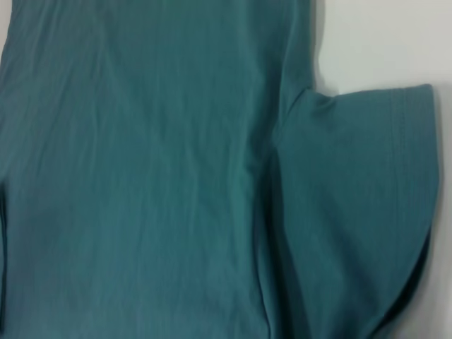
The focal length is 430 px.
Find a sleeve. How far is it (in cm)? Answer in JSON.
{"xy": [354, 166], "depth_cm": 23.5}
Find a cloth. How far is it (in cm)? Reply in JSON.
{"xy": [192, 194], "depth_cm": 30.7}
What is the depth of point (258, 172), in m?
0.272
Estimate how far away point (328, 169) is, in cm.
24.4
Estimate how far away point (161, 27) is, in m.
0.397
